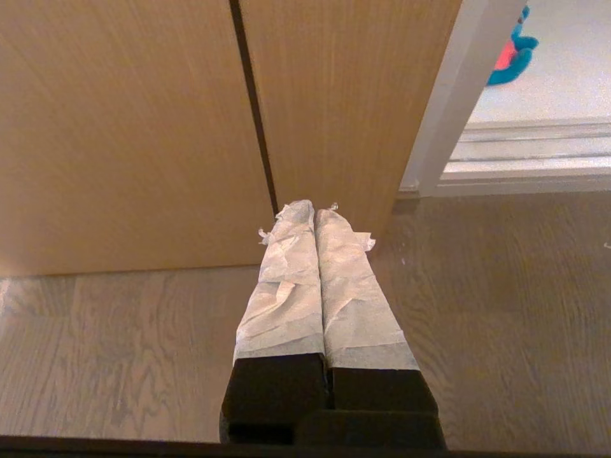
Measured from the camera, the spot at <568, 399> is 65 centimeters away.
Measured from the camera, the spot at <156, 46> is 31 centimeters away.
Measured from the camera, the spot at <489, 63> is 51 centimeters away.
